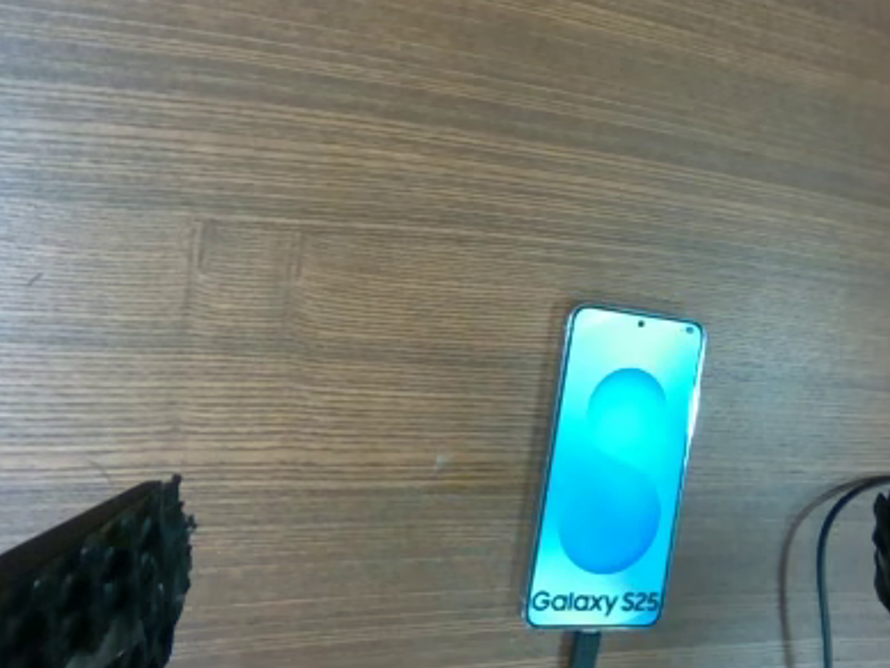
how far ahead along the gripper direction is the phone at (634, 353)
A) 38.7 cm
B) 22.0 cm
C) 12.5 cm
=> B) 22.0 cm
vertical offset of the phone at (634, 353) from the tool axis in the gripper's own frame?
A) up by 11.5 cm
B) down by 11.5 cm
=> B) down by 11.5 cm
